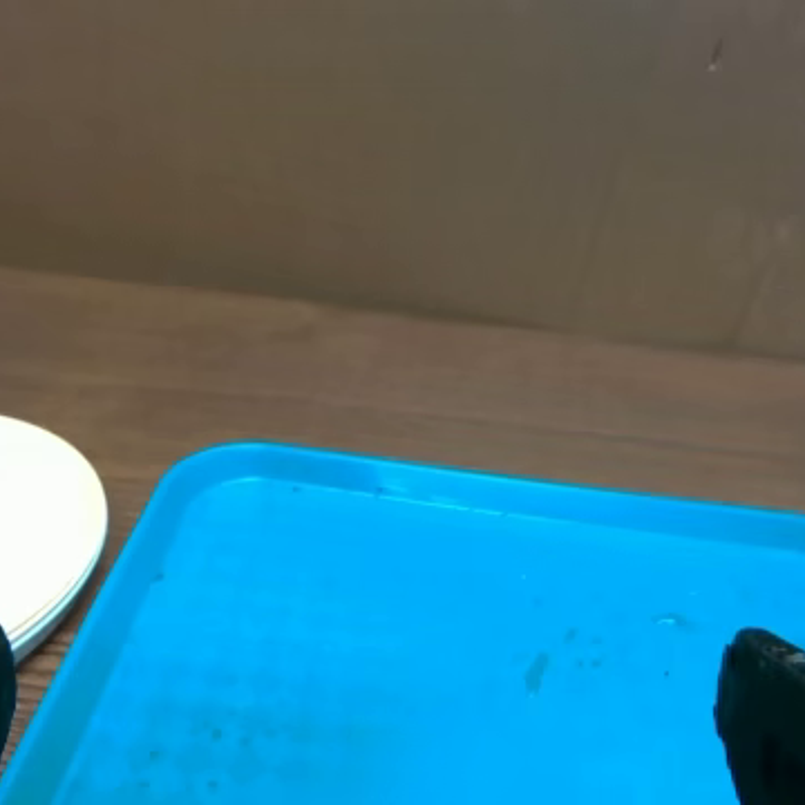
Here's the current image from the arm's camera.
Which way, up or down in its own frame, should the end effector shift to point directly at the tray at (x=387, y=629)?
Move down.
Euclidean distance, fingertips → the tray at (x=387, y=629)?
About 0.224 m straight-line.
